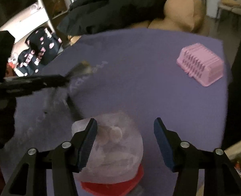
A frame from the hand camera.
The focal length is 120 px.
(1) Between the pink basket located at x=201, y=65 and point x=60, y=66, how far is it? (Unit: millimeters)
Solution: Around 381mm.
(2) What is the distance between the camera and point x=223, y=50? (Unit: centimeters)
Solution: Around 21.2cm.
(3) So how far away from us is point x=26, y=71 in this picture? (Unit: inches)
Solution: Approximately 51.7in.
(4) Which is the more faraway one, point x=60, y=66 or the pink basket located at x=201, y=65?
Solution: The more distant is point x=60, y=66.
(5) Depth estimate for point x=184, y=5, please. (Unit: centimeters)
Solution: 31.2cm, roughly.
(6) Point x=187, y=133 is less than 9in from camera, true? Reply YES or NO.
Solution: YES
